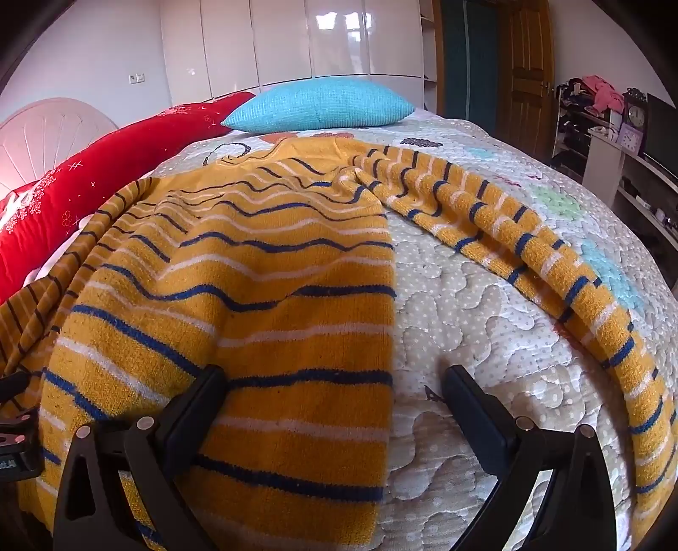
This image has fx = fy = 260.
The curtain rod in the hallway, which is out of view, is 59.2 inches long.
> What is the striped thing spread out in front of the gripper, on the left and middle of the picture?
A mustard-yellow sweater
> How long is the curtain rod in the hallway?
The curtain rod in the hallway is 59.2 inches long.
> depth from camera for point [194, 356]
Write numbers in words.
ninety-three millimetres
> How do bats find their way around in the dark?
Most bats use echolocation, making high-pitched calls and listening for the echoes.
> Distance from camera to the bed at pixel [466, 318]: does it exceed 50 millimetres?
yes
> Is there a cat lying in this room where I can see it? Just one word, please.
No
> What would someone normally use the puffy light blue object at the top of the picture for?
Resting their head
